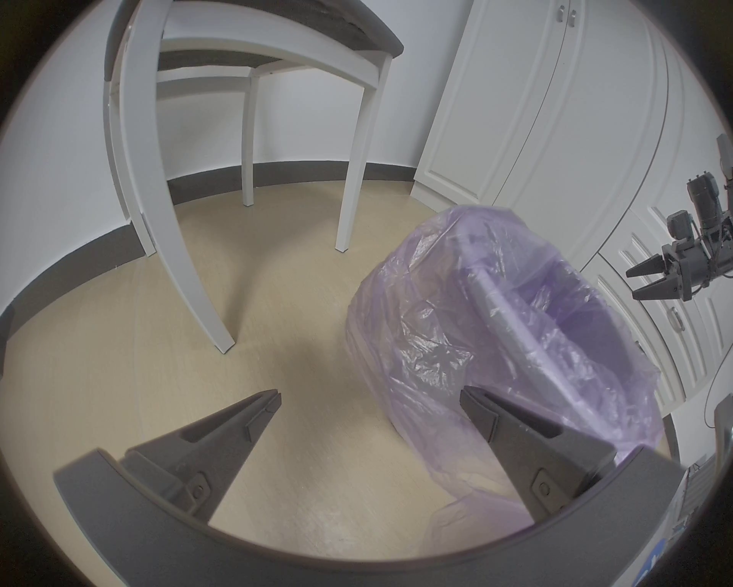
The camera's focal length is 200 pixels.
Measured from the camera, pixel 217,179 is 20.7 inches away.
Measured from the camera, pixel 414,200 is 35.2 inches away.
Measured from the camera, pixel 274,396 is 3.4 inches away.
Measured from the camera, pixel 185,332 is 9.8 inches away.
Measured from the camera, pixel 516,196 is 21.7 inches away.
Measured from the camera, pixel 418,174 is 32.7 inches away.
